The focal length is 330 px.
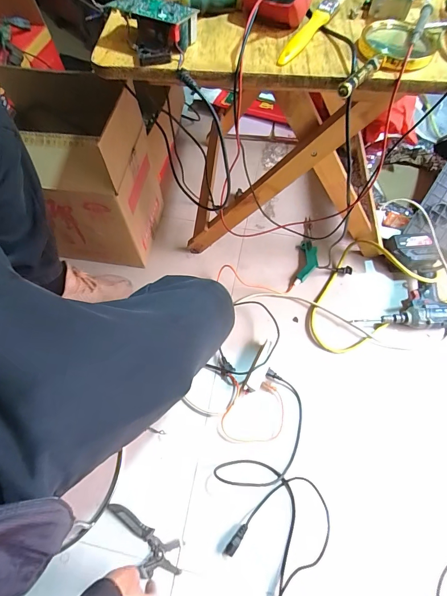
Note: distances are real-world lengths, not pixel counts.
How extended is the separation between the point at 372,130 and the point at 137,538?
1.20 metres

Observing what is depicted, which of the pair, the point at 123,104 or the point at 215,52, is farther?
the point at 123,104

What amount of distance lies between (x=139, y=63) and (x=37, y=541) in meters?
0.51

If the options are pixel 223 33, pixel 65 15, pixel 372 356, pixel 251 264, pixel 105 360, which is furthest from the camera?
pixel 65 15

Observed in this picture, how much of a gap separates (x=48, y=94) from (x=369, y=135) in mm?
894

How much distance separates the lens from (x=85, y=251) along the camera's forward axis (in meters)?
0.85

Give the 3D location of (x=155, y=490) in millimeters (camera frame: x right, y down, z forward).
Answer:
(-138, 388, 673)

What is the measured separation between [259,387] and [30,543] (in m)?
0.52

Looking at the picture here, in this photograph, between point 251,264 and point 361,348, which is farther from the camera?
point 251,264

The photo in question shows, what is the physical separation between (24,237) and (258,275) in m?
0.54

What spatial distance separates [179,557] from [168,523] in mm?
56

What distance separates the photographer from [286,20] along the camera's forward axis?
40.5 cm

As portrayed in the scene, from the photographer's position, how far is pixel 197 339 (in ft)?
1.37

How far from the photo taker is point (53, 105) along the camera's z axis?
0.70m

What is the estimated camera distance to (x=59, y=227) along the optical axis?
30.27 inches

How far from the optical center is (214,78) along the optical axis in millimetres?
387

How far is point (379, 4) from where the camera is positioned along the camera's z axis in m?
0.41

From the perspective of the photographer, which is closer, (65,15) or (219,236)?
(219,236)

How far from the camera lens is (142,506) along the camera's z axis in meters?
0.66

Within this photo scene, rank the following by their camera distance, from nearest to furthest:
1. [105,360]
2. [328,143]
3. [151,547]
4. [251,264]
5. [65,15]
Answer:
[105,360] → [328,143] → [151,547] → [251,264] → [65,15]

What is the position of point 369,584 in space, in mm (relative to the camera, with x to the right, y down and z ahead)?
(263, 515, 615)

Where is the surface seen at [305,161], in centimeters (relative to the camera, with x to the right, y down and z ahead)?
(15.3, -25.4, 60.2)

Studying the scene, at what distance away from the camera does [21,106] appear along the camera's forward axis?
70.6 centimetres
